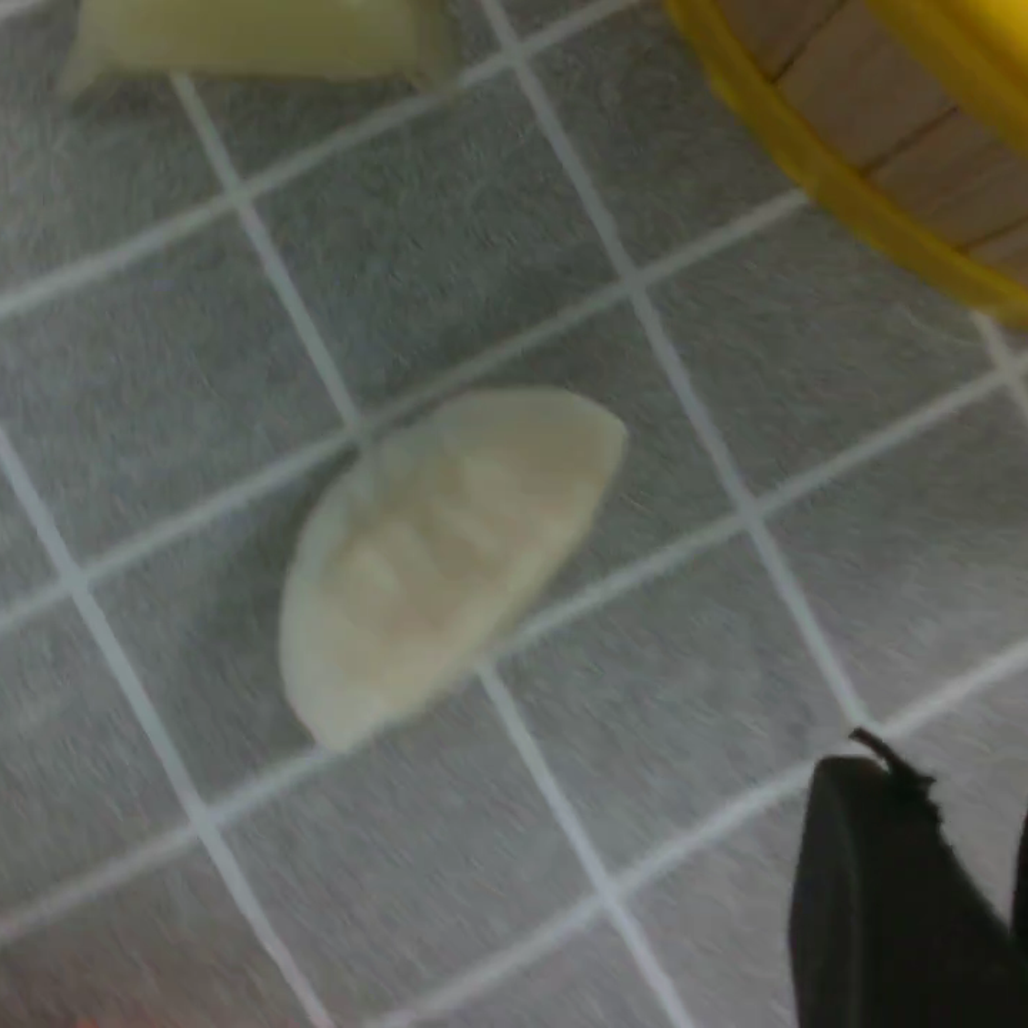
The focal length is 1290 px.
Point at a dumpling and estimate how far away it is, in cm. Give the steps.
Position in the image: (444, 530)
Opposite edges: (287, 693), (576, 396)
Apparent size = √((576 − 287)² + (693 − 396)²) = 414 px
True size ≈ 6.6 cm
Distance = focal length × true size ÷ apparent size = 1290 × 6.6 ÷ 414 = 20.6 cm
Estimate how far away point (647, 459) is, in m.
0.208
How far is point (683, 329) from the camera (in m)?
0.209
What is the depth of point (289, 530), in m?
0.204
